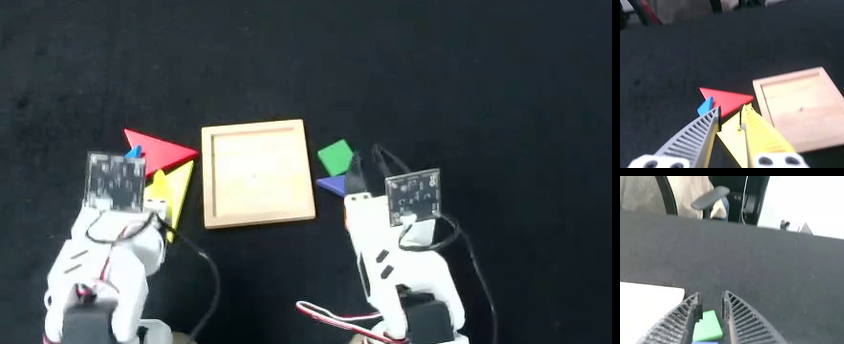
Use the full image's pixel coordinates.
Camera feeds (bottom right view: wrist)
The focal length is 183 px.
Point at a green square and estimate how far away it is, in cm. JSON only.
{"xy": [707, 326], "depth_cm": 21.7}
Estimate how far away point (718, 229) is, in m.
0.394
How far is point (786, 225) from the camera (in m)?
1.203
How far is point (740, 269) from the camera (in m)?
0.306
